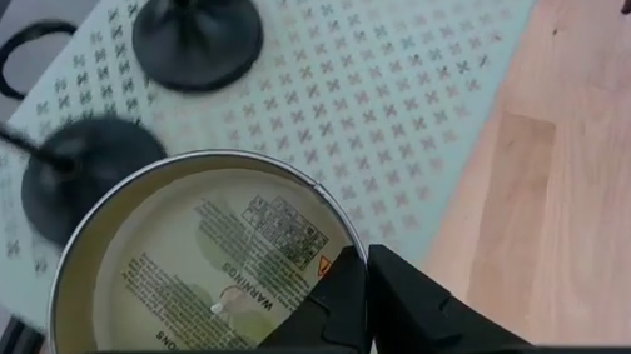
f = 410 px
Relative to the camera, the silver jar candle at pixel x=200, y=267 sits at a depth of 12.2cm.
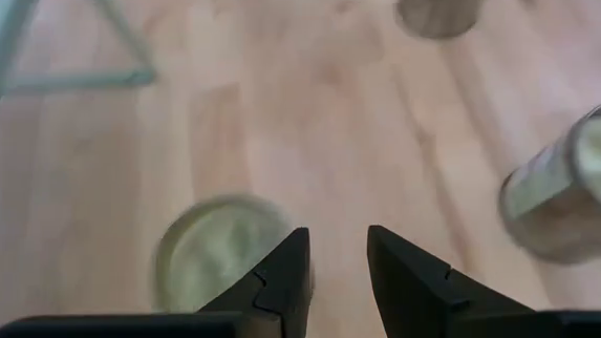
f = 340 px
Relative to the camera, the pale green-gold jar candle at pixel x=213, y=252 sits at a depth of 18.2cm.
